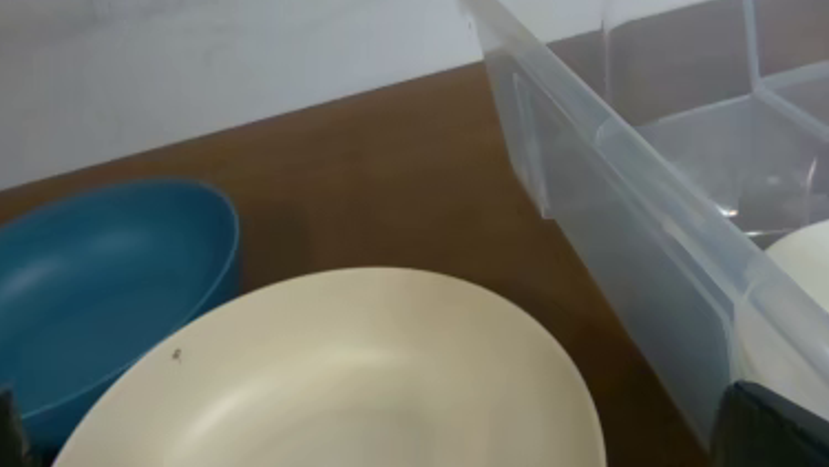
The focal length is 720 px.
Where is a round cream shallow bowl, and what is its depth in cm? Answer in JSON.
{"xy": [354, 426], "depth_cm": 31.3}
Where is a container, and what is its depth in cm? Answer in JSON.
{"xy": [796, 27], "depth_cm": 46.3}
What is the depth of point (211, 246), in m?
0.43
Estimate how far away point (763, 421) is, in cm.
8.4
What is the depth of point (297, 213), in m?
0.48
